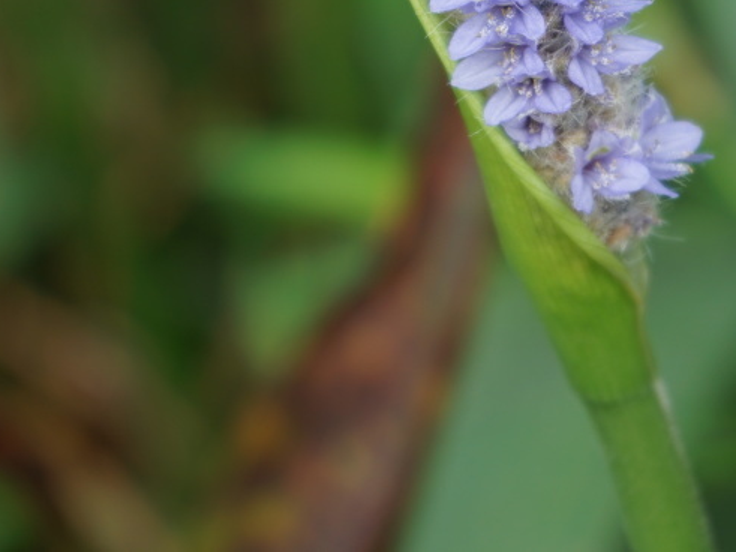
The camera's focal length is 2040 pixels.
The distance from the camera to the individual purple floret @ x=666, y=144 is 263 mm.
